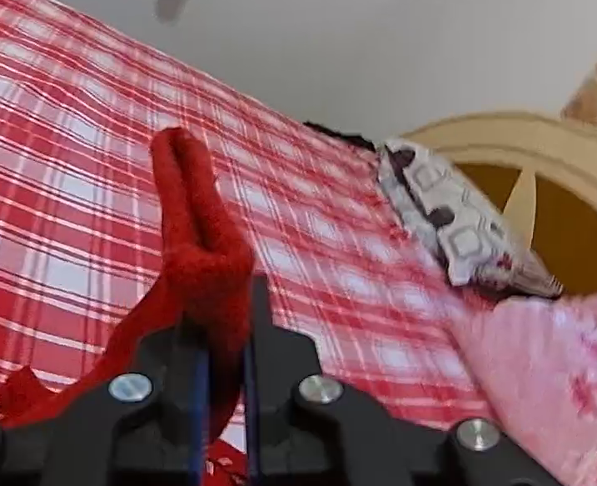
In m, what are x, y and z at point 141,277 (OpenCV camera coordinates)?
(-0.168, 0.040, 0.532)

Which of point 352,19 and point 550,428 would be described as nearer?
point 550,428

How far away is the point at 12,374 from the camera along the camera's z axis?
33.3cm

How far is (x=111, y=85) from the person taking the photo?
2.887 ft

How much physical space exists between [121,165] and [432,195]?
92.1 cm

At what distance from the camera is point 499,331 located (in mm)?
945

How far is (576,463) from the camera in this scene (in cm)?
70.7

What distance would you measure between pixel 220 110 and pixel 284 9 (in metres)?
1.224

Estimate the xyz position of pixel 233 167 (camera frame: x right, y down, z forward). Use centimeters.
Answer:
(-12.0, -13.8, 92.8)

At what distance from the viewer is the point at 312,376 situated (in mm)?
83

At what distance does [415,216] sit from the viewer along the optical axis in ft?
4.325

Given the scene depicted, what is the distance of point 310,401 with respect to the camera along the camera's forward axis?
7.8cm

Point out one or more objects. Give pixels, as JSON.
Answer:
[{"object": "sleeve cuff", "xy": [196, 225]}]

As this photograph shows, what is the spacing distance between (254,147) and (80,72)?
1.351 ft

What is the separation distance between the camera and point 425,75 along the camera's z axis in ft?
6.971

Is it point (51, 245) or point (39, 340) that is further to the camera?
point (51, 245)

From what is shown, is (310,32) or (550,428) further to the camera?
(310,32)

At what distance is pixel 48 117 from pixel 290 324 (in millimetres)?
448
